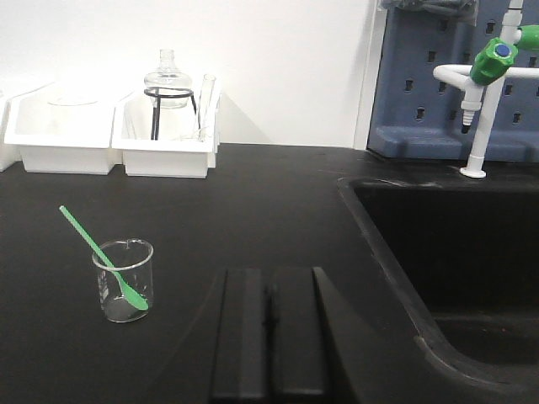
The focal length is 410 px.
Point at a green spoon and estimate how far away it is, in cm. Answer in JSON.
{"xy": [102, 253], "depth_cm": 36.4}
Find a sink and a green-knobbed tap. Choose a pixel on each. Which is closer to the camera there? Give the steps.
Sink: at (455, 253), depth ≈ 75.9 cm
Green-knobbed tap: at (493, 59), depth ≈ 49.7 cm
Compare the depths: 49.7 < 75.9
Answer: green-knobbed tap
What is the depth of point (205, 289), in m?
0.416
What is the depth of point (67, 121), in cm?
68.0
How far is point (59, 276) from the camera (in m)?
0.424
